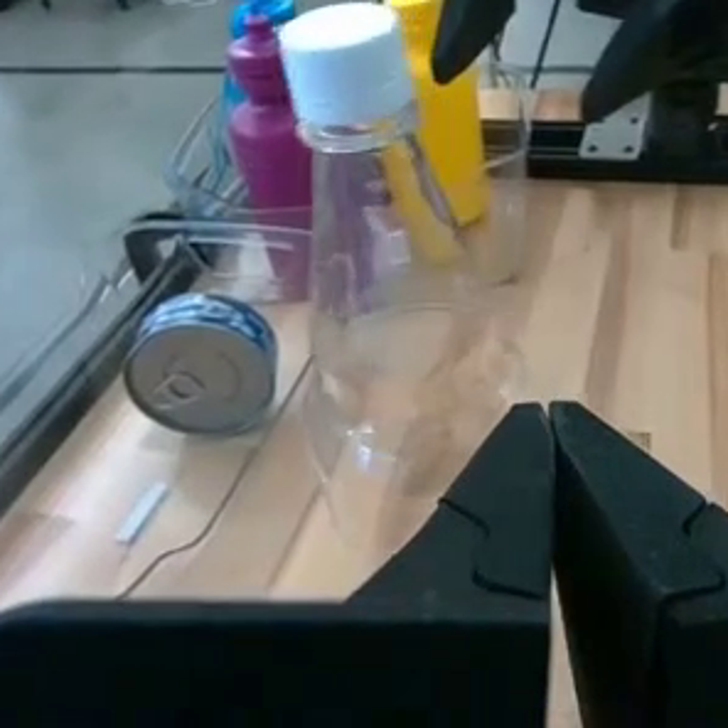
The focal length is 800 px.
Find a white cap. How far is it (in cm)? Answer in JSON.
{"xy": [340, 43], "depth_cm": 19.7}
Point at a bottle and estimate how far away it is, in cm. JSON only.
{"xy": [416, 6], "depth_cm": 54.4}
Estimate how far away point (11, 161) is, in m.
2.84
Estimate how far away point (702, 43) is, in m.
0.27
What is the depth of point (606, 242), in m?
0.61
